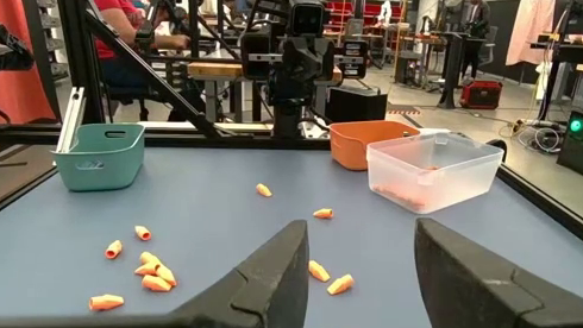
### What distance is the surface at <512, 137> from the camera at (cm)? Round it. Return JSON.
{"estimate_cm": 380}

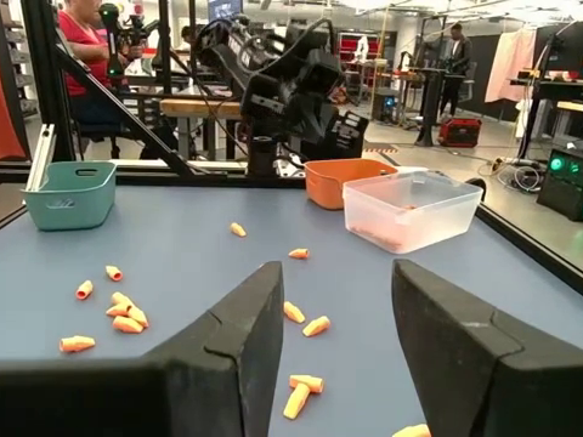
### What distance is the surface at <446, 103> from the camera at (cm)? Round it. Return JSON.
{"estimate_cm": 461}

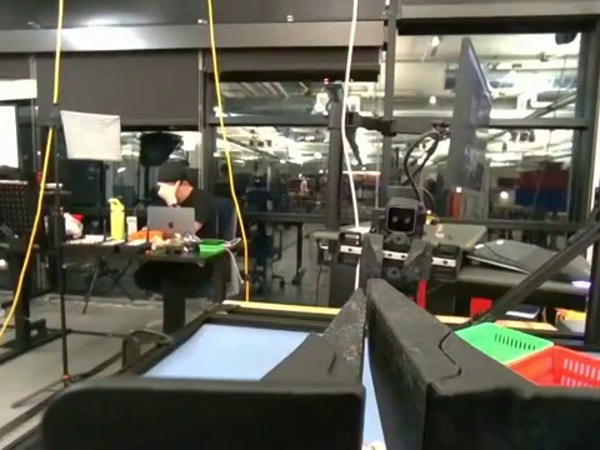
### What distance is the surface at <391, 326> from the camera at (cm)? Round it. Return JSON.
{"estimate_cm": 8}

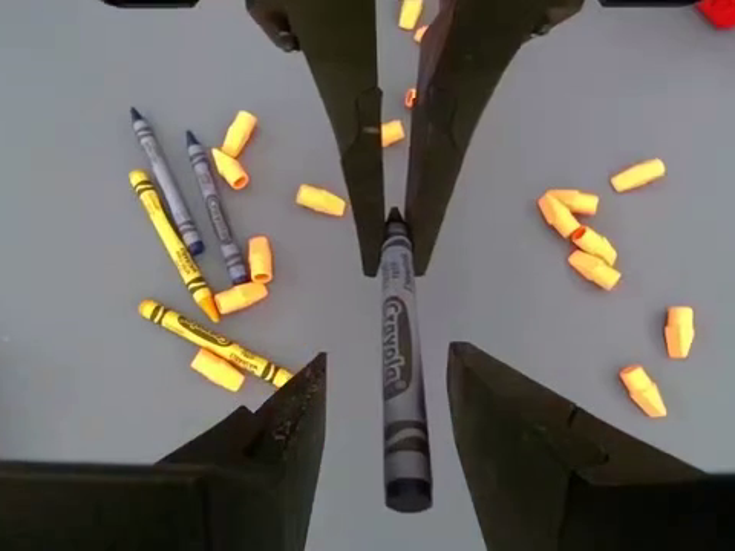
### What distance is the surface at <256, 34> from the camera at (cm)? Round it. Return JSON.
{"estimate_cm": 29}

